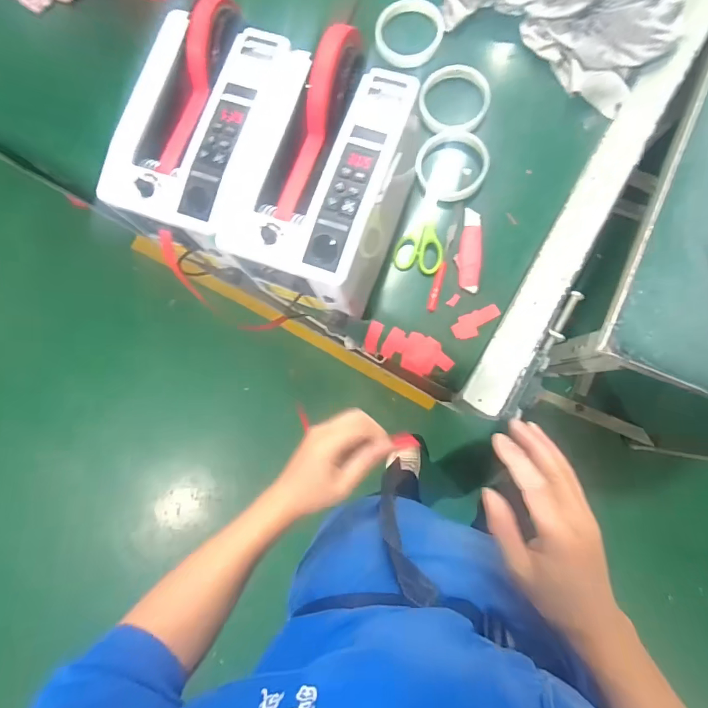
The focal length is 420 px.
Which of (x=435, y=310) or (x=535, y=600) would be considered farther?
(x=435, y=310)

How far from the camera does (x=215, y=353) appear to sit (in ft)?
4.642

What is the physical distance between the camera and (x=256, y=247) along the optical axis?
15.51 inches

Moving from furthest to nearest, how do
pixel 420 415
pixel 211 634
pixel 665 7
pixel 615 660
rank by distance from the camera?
1. pixel 420 415
2. pixel 665 7
3. pixel 211 634
4. pixel 615 660

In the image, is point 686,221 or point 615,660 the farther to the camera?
point 686,221

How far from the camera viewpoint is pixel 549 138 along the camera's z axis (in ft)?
1.713

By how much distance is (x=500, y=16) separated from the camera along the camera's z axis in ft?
1.778

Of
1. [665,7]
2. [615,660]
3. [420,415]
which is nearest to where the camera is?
[615,660]

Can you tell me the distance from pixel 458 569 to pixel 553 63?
1.934 feet

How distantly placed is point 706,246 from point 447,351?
0.316 metres

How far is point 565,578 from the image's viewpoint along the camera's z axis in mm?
278

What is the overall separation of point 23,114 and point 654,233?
1.153 m

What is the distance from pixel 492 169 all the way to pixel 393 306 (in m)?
0.207

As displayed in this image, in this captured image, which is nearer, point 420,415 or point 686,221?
point 686,221

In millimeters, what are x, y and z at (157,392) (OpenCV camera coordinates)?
(-653, 128, 1410)

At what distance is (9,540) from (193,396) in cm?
90.7

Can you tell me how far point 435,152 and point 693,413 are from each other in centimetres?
98.9

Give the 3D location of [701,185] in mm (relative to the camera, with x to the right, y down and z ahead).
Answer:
(414, -200, 505)

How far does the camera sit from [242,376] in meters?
1.429

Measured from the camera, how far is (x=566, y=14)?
1.635ft

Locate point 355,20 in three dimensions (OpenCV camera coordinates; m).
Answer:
(0.001, -0.436, 0.554)

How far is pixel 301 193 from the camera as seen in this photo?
0.408 m

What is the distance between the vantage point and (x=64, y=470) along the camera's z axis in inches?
55.95
